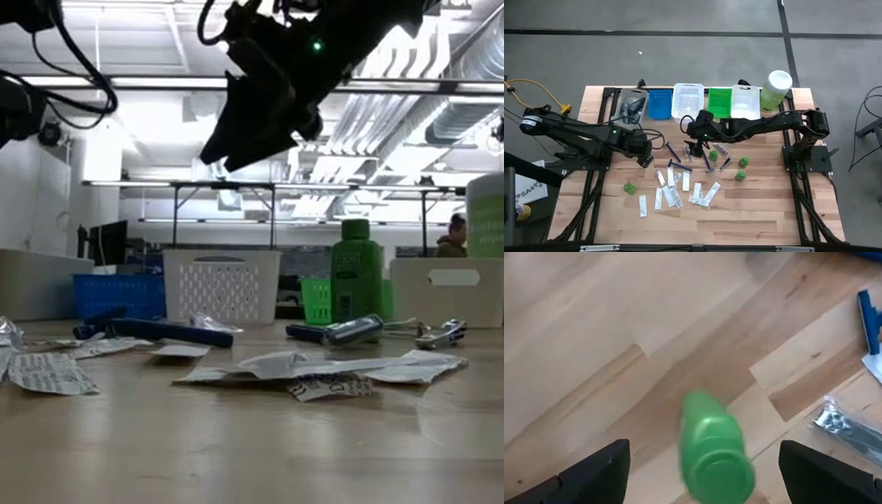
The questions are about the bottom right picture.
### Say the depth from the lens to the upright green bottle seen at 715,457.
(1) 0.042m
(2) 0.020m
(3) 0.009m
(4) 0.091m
4

